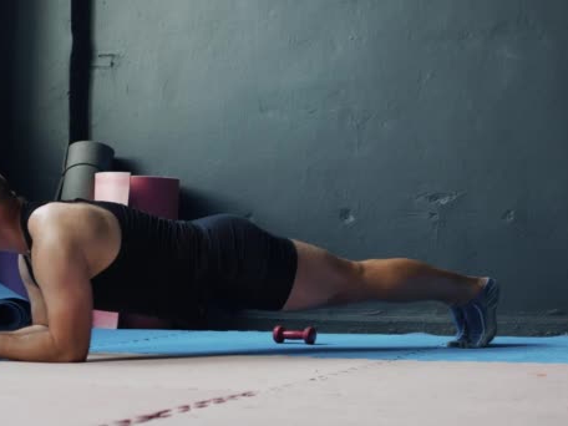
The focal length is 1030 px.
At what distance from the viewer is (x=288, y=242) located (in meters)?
3.79

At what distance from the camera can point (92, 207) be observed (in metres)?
3.44

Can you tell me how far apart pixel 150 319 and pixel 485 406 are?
139 inches

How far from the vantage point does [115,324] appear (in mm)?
5522

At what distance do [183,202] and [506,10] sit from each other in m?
2.11

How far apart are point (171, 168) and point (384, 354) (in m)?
2.57

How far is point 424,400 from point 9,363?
1520mm

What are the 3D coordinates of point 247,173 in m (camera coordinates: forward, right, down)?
(5.94, -0.21, -0.23)

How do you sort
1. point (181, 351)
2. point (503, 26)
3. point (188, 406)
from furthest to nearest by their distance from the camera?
point (503, 26) > point (181, 351) > point (188, 406)

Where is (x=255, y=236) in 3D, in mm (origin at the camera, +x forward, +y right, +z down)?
(3702, -101, 83)

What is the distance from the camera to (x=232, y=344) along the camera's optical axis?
14.7 ft

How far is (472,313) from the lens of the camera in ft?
13.5

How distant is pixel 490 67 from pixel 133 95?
211 cm

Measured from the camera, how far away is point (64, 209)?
132 inches

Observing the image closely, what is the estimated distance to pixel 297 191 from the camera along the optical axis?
5838 mm

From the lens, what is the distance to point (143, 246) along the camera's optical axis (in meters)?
3.50

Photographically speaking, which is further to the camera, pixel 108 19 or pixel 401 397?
pixel 108 19

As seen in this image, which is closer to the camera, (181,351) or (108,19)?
(181,351)

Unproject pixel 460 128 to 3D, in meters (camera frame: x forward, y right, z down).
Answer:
(5.56, 0.95, -0.45)

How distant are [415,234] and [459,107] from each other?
2.38 feet

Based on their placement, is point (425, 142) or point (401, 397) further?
point (425, 142)

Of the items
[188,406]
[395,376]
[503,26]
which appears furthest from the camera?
[503,26]

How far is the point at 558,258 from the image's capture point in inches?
211
